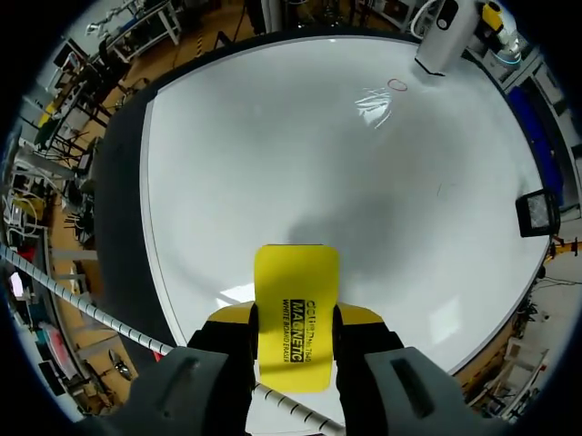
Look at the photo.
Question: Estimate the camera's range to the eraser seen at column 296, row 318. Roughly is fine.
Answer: Its depth is about 4 inches.

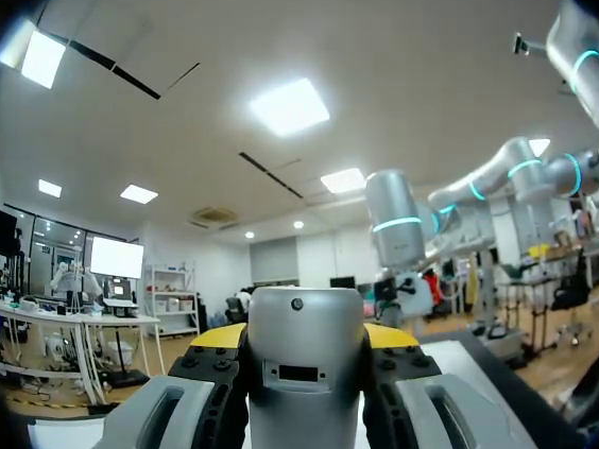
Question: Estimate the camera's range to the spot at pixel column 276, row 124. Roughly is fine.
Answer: Its depth is about 83 inches.

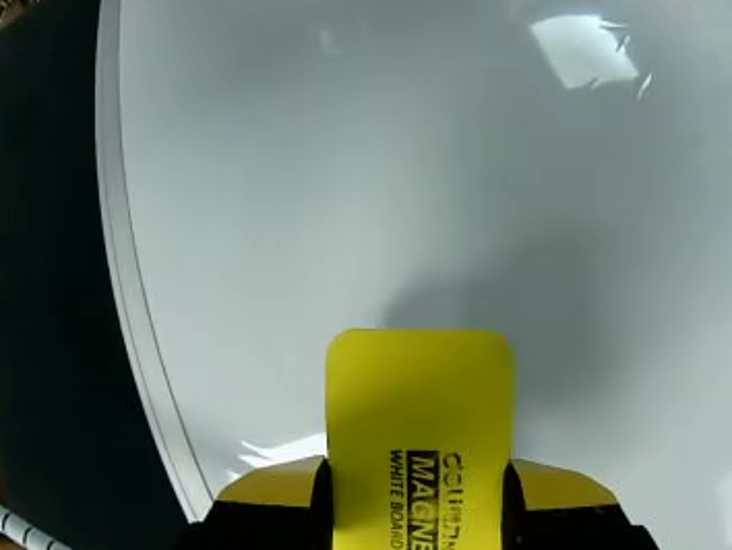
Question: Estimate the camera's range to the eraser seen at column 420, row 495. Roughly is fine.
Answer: Its depth is about 4 inches.

